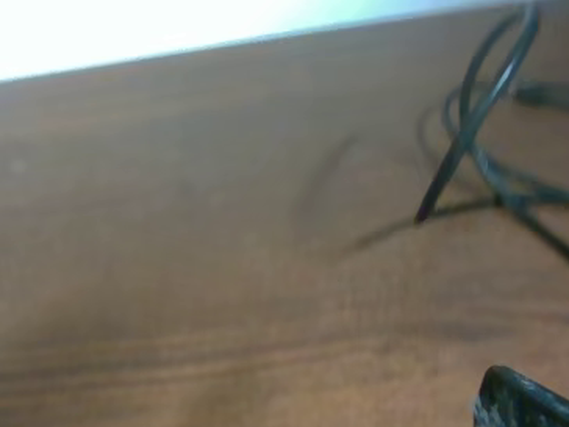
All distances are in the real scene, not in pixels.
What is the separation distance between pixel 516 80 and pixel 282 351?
33.9 cm

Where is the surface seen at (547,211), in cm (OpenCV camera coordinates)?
(15.9, -0.1, 32.6)

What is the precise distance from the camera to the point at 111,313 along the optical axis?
0.918 ft

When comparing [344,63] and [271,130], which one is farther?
[344,63]

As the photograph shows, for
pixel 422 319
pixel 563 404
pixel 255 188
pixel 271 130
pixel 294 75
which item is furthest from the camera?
pixel 294 75

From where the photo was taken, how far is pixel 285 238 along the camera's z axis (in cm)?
32.0

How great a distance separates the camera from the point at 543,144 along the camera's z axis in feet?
1.249

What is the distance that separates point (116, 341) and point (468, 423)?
0.174 metres

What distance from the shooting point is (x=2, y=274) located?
0.308 metres

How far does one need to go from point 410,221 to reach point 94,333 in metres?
0.200

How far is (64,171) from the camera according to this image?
395 mm

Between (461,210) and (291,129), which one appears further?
(291,129)

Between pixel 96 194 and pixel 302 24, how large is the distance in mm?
328

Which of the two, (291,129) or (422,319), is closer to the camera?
(422,319)

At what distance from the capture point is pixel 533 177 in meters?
0.353

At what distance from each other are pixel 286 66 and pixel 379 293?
305 mm

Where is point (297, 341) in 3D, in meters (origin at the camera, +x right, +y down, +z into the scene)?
(0.006, 0.065, 0.260)

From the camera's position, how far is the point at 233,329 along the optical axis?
268 mm

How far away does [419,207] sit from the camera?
335mm

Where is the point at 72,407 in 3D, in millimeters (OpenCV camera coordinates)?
(-102, 94, 236)

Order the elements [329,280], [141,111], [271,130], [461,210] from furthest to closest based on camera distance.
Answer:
[141,111], [271,130], [461,210], [329,280]

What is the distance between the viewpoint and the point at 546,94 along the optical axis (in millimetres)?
433

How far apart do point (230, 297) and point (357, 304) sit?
6.9 cm
